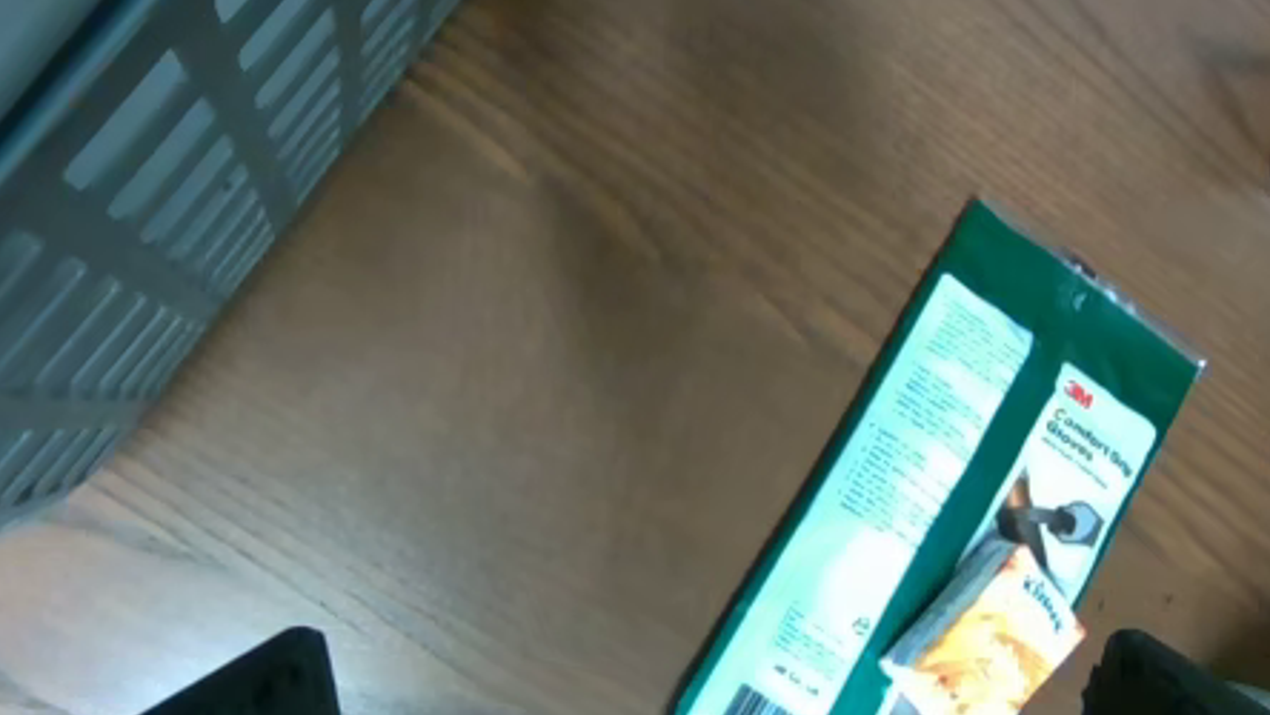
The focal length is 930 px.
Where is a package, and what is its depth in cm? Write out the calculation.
Position in the image: (951, 550)
Endpoints: (792, 507), (1064, 660)
Size in pixels = sqrt((1064 - 792)^2 + (660 - 507)^2) = 312 px
Real size ≈ 12.5 cm
Distance from the camera = focal length * real size / size in pixels = 930 * 12.5 / 312 = 37.3 cm
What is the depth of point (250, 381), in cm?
33.8
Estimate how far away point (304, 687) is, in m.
0.088
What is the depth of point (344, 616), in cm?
33.8
